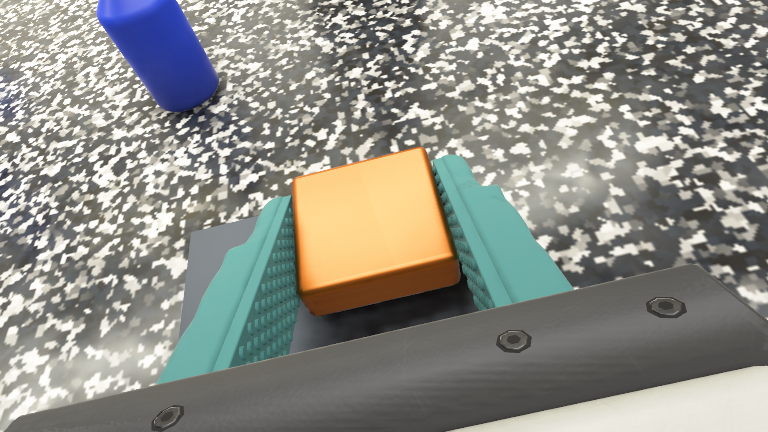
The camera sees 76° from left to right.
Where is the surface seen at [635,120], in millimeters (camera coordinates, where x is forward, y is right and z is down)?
(222, 114, -43)

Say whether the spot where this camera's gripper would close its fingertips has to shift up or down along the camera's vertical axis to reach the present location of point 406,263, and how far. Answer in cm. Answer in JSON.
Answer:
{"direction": "down", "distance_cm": 1.8}

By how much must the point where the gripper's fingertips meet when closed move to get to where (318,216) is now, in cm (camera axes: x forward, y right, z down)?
(-1.7, -1.7, 0.4)

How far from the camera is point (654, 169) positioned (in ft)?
0.67

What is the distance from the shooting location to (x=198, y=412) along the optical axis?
7.0 centimetres

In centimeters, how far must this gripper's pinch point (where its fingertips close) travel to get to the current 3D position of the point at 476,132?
8.0

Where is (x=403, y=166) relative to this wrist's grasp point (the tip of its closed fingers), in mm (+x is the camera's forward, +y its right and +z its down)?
(-11, 12, -14)

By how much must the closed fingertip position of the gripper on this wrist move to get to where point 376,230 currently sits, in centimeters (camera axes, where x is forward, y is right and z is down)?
(-2.5, 0.3, 0.9)

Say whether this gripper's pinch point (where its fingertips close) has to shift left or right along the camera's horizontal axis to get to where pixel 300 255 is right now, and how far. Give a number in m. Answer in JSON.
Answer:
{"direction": "left", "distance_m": 0.022}

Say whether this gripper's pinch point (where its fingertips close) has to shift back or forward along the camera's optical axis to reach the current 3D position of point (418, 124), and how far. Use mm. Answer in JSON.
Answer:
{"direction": "forward", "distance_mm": 62}

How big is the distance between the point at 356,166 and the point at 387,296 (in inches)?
1.96

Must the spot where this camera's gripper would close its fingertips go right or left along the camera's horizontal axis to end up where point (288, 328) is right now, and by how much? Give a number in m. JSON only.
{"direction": "left", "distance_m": 0.022}

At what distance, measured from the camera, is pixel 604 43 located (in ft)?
0.84

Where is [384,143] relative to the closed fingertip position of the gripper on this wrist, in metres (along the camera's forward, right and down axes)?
(0.059, 0.006, -0.032)

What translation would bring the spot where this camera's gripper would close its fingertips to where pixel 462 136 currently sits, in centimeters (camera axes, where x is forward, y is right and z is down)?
(5.1, 4.3, -3.4)

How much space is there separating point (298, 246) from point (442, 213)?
0.160ft

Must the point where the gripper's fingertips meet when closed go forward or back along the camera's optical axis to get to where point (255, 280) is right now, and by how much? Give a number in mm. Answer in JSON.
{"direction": "back", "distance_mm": 59}

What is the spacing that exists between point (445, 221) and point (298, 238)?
4.9 cm

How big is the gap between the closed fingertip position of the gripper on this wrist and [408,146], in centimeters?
6.4

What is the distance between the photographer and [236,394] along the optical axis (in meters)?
0.07
